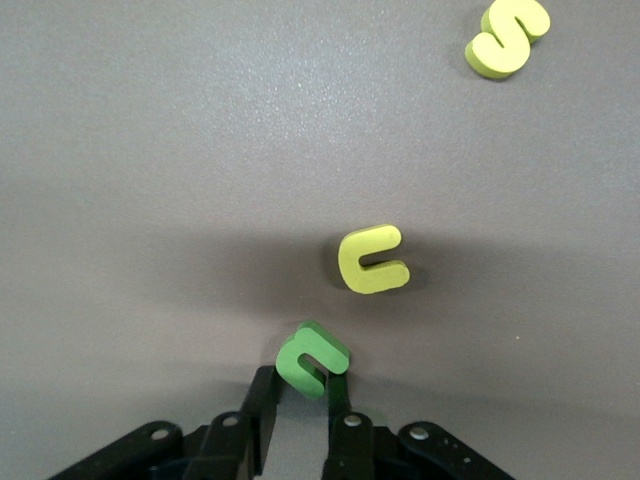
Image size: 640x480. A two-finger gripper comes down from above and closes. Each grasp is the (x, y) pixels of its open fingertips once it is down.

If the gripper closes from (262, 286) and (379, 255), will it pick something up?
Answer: No

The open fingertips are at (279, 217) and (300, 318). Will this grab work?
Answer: No

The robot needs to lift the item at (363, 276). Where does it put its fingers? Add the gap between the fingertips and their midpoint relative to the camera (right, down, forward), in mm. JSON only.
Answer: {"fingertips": [[311, 272], [431, 245]], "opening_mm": 46, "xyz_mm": [18, 6, 146]}

